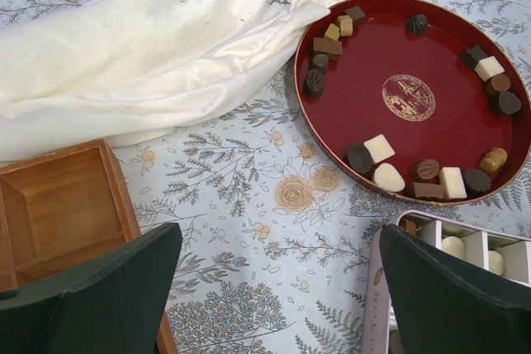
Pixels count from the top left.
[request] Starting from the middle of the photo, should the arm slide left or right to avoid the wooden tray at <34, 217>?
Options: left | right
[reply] right
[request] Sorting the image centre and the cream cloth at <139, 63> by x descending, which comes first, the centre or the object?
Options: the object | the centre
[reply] the centre
